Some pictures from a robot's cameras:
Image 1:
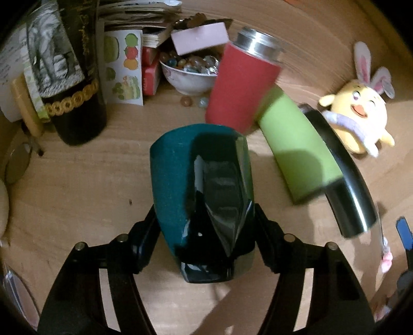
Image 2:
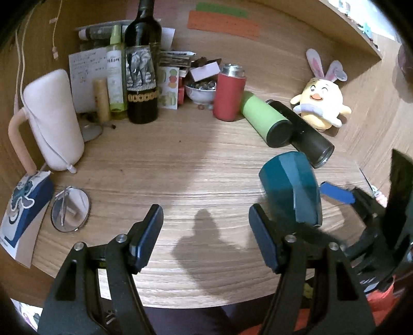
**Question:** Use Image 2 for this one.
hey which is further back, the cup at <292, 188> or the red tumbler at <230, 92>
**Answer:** the red tumbler

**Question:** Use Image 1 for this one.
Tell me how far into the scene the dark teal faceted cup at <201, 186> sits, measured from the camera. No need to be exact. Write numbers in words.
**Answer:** seventy-six millimetres

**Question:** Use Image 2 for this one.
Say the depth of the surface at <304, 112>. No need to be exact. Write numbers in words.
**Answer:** four hundred seven millimetres

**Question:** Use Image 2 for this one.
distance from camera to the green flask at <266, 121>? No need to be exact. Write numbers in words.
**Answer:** two hundred eighty millimetres

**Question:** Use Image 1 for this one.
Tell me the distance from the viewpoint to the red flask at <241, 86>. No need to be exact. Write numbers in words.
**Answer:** one hundred thirty millimetres

